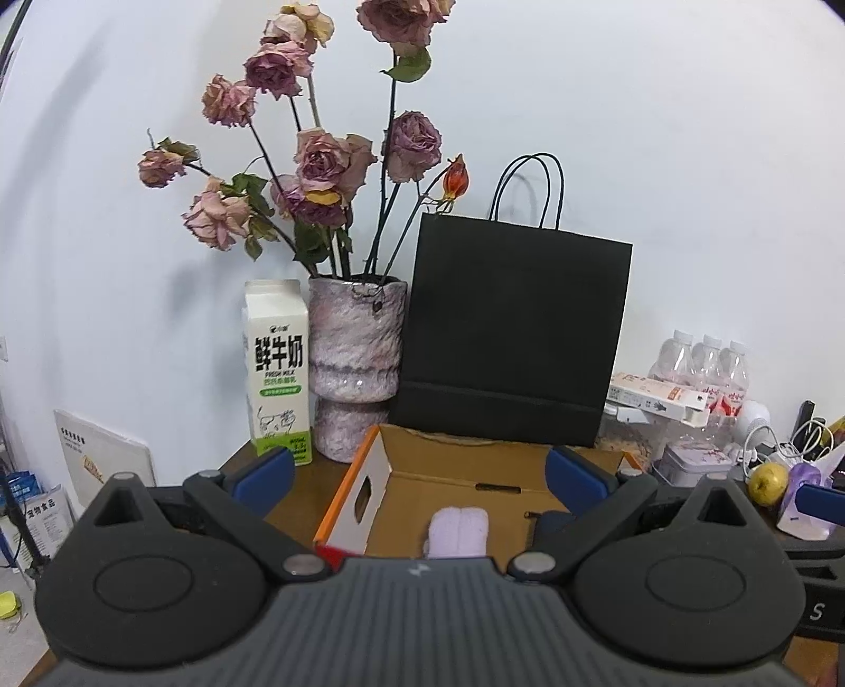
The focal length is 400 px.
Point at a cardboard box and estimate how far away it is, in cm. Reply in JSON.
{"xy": [403, 475], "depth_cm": 48.5}
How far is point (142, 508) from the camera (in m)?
0.07
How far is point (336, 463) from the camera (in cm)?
50.4
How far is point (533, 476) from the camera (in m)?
0.47
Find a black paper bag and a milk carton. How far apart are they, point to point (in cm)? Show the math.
Black paper bag: at (515, 318), depth ≈ 44.3 cm
Milk carton: at (274, 313), depth ≈ 42.8 cm
Gap in the image plane ≈ 27.5 cm
Depth gap = 44.3 − 42.8 = 1.5 cm
Straight-line distance = √(gap in the image plane² + depth gap²) = √(27.5² + 1.5²) = 27.5 cm
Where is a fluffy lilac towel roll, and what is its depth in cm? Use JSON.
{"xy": [456, 530], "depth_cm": 32.9}
